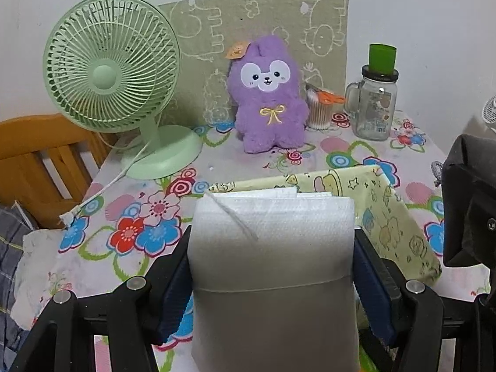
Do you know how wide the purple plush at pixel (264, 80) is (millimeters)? 120 mm
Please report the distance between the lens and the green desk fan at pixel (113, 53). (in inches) 11.3 in
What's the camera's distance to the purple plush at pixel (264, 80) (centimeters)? 46.9 cm
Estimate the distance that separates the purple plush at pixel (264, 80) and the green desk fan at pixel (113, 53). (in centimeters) 26.6 cm
